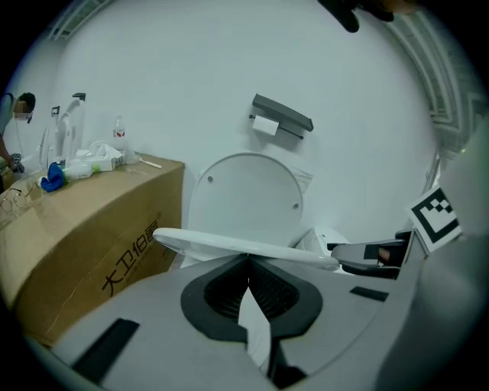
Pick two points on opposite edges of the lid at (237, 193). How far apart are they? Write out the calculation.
Real size ≈ 33.5 cm
Endpoints: (196, 186), (302, 205)
Apparent size = sqrt((302 - 196)^2 + (205 - 186)^2) = 108 px
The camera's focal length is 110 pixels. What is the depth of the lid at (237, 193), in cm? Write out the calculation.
Distance from the camera = focal length * real size / apparent size = 110 * 33.5 / 108 = 34.1 cm
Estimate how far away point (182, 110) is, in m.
0.46
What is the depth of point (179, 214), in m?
0.69
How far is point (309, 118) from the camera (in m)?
0.47
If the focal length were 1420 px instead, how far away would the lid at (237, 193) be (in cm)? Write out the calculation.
Distance from the camera = focal length * real size / apparent size = 1420 * 33.5 / 108 = 440.5 cm
